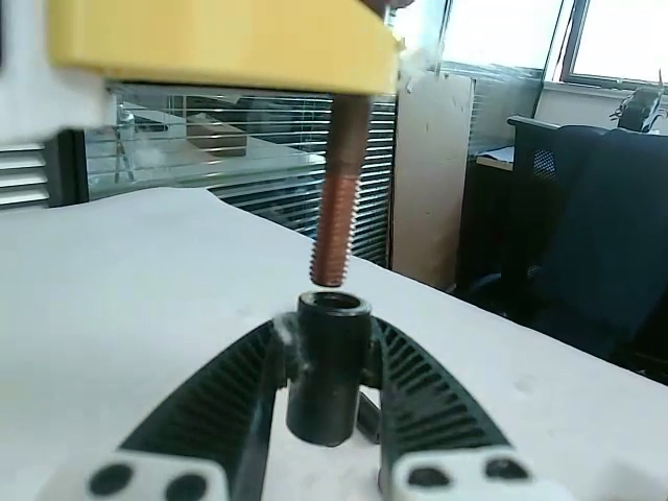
Okay, the spot at pixel [620, 470] versus the spot at pixel [260, 143]: which one's closer to the camera?
a: the spot at pixel [260, 143] b: the spot at pixel [620, 470]
b

What's the 3D distance the spot at pixel [52, 411] to the spot at pixel [620, 470]?
a: 89 mm b: 143 mm c: 228 mm d: 365 mm
d

What is the distance between the camera and the spot at pixel [389, 411]?
a: 92 mm b: 154 mm
a

Is the camera closer to the spot at pixel [52, 411] than to the spot at pixel [476, 108]?
a: Yes b: No
a

What is the distance between the spot at pixel [260, 143] and the spot at pixel [389, 411], measured point to point?
a: 3502 mm b: 6767 mm c: 938 mm d: 1812 mm
c

What's the spatial distance between the spot at pixel [163, 291] and the spot at pixel [602, 30]?
a: 3042 mm b: 2122 mm c: 1480 mm
b

Which one's nearer, the spot at pixel [602, 30] or the spot at pixel [163, 291]?
a: the spot at pixel [602, 30] b: the spot at pixel [163, 291]
b

